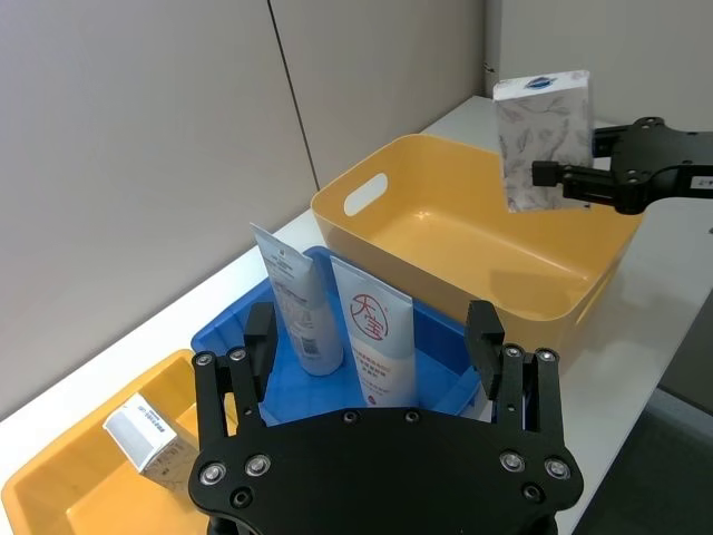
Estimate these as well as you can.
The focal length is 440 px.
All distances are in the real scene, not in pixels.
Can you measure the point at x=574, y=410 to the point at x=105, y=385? 49.9 centimetres
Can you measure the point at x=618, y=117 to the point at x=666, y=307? 43.4 centimetres
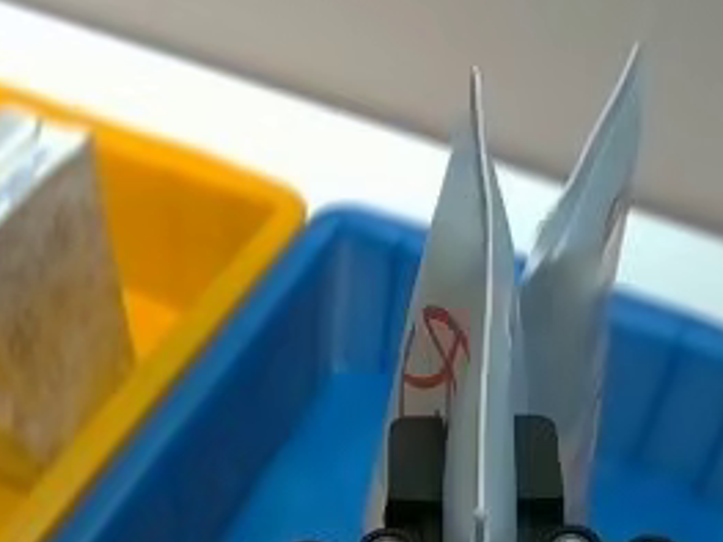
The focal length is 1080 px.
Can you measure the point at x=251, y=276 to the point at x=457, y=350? 16.8 centimetres
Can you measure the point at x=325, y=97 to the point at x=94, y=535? 32.5 centimetres
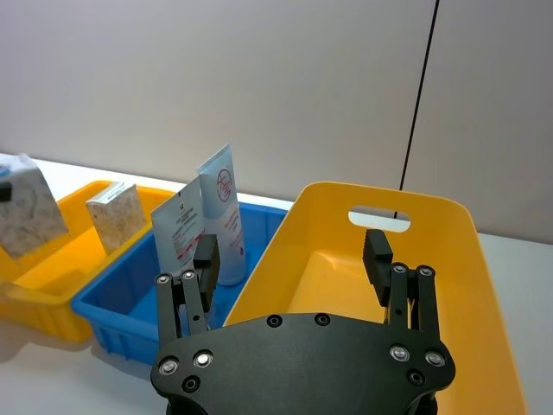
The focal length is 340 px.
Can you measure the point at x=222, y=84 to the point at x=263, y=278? 38.7 centimetres
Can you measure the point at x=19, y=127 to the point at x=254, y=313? 82.5 centimetres
